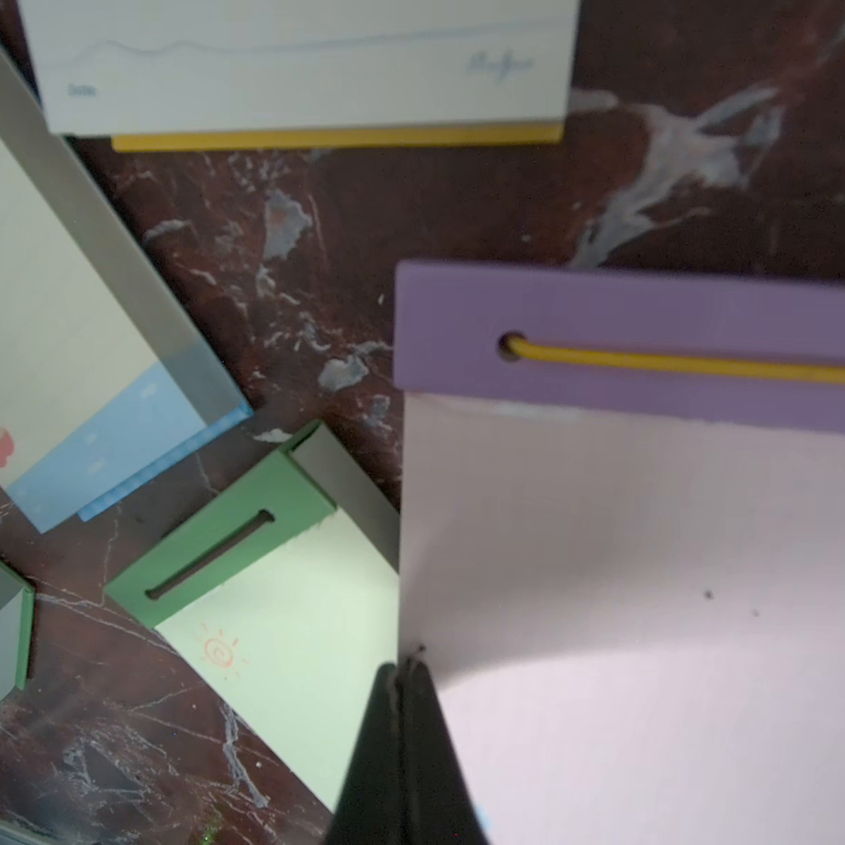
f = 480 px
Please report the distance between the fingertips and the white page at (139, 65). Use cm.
11.5

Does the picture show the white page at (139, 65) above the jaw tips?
yes

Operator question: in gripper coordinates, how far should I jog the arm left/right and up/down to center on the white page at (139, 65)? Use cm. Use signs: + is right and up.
[-4.4, 10.1]

